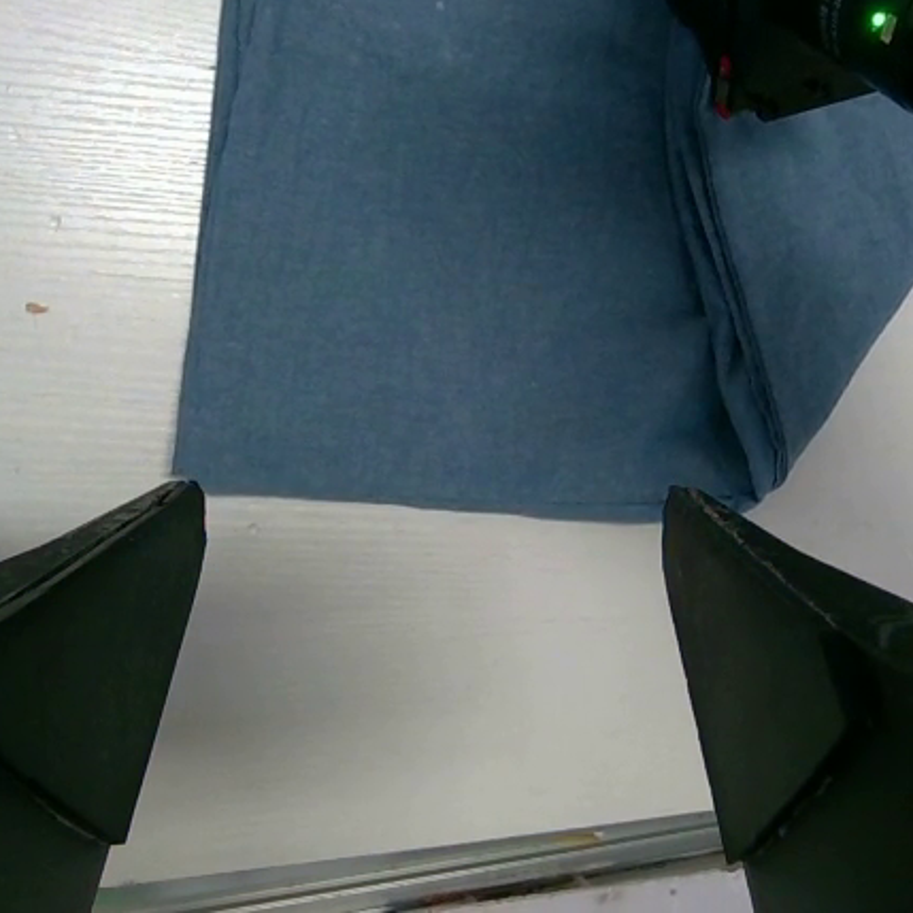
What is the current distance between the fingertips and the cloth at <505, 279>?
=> 0.190 meters.
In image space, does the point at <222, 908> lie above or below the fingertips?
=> Below.
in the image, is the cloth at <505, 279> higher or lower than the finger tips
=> Higher.
